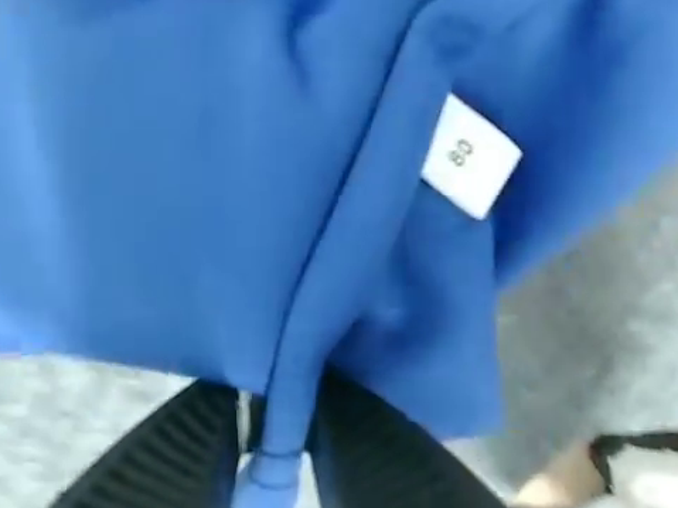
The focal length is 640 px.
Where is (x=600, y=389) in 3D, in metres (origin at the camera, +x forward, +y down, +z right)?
(0.227, 0.048, 0.091)

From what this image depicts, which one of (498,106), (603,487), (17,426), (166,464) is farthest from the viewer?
(603,487)

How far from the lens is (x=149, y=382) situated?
0.682 ft

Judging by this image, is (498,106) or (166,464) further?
(498,106)

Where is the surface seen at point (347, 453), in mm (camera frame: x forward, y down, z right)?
(104, 33, 1)

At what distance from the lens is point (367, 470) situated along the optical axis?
9.9 centimetres

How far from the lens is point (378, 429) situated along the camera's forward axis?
0.359ft

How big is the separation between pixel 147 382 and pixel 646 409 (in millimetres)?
175

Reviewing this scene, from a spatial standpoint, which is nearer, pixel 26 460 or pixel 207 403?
pixel 207 403

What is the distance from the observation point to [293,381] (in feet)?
0.419

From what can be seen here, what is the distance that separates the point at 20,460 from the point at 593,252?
0.668 feet

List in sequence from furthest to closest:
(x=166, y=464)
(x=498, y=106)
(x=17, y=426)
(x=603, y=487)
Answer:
(x=603, y=487) → (x=17, y=426) → (x=498, y=106) → (x=166, y=464)

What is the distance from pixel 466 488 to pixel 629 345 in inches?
5.98

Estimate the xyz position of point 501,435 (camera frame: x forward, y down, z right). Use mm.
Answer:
(232, 65, 58)

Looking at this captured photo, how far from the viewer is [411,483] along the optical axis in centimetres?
9.4

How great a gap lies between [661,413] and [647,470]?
0.021m

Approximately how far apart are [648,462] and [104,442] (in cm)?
19.3

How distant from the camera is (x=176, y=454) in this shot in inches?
3.94

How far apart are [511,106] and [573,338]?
9.5 cm

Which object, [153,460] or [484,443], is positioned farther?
[484,443]

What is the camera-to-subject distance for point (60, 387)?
8.11 inches

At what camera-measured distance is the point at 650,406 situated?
233mm

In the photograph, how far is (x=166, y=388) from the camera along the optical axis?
0.688 ft
